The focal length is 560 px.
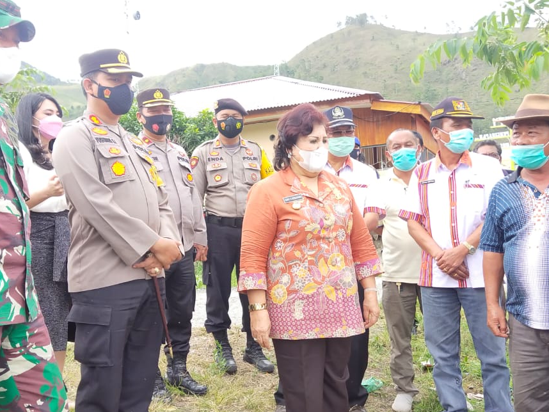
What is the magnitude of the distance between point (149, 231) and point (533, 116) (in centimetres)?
203

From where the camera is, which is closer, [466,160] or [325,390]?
[325,390]

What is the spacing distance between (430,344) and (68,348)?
3652 millimetres

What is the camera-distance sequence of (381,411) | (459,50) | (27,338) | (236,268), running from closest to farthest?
(27,338), (459,50), (381,411), (236,268)

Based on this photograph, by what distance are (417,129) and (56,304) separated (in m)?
19.8

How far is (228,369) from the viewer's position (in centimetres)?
483

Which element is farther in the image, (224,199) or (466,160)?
(224,199)

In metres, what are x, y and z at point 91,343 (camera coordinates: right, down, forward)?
(-0.88, 0.66, 2.65)

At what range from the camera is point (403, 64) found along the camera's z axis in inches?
3063

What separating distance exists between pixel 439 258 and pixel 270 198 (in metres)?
1.31

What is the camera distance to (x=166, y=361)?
4877 mm

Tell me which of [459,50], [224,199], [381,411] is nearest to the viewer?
[459,50]

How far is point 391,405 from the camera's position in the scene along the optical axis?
14.1ft

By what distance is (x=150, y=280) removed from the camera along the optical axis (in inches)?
114

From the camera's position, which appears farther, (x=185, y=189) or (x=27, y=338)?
(x=185, y=189)

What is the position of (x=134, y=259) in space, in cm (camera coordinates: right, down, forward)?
(-68, 26, 272)

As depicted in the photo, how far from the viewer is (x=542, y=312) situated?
114 inches

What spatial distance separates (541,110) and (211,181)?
2.86 meters

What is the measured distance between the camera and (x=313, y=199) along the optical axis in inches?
120

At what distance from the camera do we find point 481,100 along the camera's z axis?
57.3m

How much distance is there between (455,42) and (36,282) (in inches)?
118

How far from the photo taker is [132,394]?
9.38ft

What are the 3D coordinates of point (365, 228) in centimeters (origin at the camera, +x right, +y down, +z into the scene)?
(52, 13, 328)
